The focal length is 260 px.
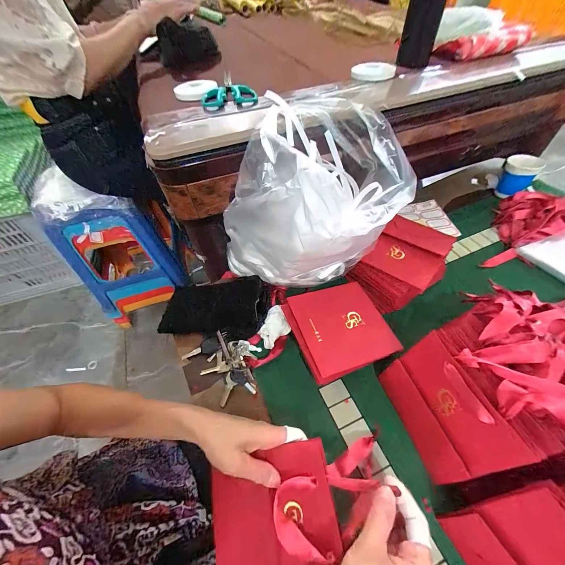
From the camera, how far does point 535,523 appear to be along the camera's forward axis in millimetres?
228

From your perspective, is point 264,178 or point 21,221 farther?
point 21,221

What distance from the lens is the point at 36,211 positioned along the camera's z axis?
2.289 feet

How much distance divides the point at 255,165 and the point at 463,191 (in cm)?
59.9

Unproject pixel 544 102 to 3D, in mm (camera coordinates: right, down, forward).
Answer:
(519, -356, 506)

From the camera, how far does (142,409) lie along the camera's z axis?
0.320 metres

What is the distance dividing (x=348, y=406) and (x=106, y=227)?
0.820 metres

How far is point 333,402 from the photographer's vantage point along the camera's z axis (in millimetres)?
389

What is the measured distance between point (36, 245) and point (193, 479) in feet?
3.792

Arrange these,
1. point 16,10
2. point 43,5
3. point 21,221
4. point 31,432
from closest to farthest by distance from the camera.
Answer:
point 31,432 → point 16,10 → point 43,5 → point 21,221

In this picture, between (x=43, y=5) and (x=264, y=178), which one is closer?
(x=264, y=178)

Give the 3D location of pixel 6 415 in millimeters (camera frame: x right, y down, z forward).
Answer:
(-306, 148, 284)

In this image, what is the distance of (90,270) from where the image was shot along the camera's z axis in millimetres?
873

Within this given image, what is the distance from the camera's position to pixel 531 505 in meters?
0.231

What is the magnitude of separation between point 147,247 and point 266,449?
0.780 metres

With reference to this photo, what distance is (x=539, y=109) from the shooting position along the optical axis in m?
0.517

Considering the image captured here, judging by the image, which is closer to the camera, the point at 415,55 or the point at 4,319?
the point at 415,55

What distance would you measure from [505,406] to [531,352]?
66 mm

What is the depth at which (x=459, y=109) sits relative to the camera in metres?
0.466

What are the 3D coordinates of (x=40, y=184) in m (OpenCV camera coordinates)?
(-0.726, -0.295, 0.768)

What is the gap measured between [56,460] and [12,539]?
208mm

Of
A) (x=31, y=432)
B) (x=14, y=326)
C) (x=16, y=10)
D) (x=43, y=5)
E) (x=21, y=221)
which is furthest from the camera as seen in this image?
(x=14, y=326)

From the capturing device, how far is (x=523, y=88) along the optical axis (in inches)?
18.79
